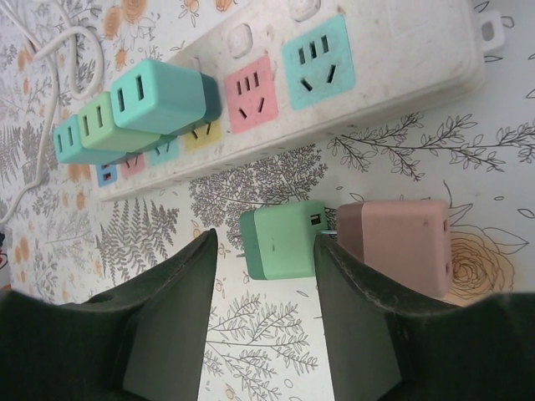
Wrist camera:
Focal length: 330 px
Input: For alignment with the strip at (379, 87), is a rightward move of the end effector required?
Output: Yep
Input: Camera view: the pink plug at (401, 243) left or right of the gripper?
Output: right
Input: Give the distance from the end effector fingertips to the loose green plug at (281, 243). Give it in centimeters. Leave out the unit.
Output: 2.9
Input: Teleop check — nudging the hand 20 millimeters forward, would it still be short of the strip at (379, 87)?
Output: Yep
